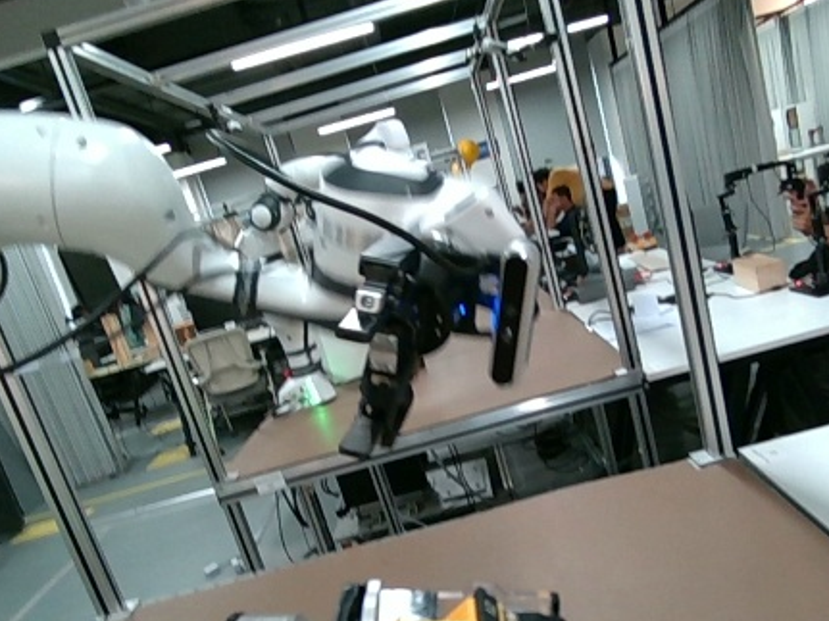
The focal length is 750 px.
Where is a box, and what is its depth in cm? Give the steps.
Pixel: (760, 272)
Edge pixels: (733, 273), (785, 273)
Apparent size = 785 - 733 = 52 px
Actual size: about 18.3 cm
Distance = focal length * actual size / apparent size = 750 * 18.3 / 52 = 263.9 cm
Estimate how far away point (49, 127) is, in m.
0.560
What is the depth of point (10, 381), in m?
1.291
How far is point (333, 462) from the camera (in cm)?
200.9
